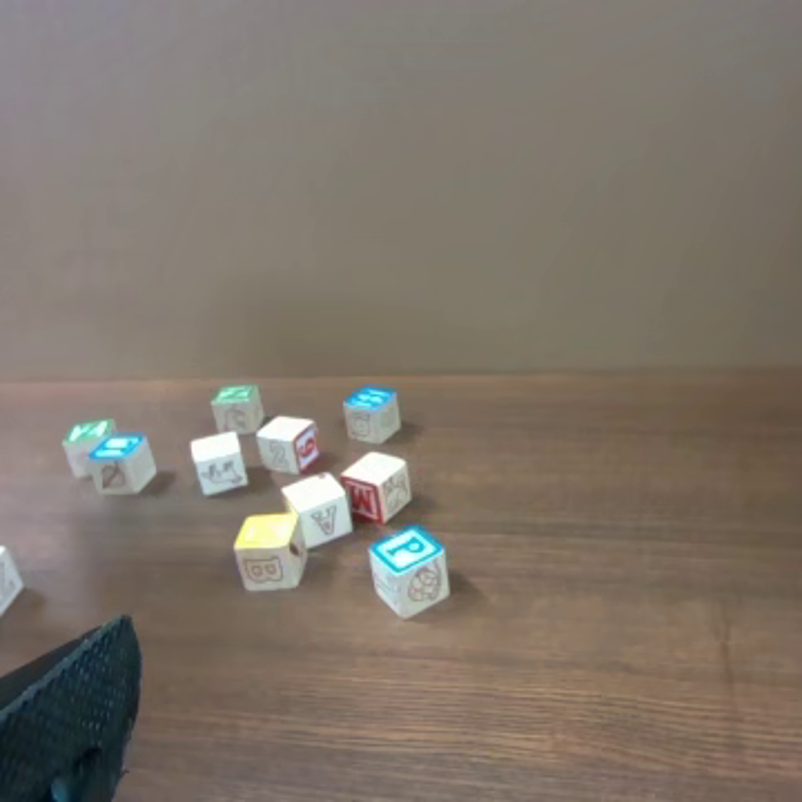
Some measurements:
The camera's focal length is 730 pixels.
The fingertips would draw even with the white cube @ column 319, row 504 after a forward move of 11.2 in.
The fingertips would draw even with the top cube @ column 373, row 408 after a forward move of 16.0 in.
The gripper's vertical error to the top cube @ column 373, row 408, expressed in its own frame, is 6.1 in down.
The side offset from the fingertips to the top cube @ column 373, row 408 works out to 3.4 in left.
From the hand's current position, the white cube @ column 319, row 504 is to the left.
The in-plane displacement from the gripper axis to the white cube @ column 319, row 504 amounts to 3.9 in left and 6.3 in down.
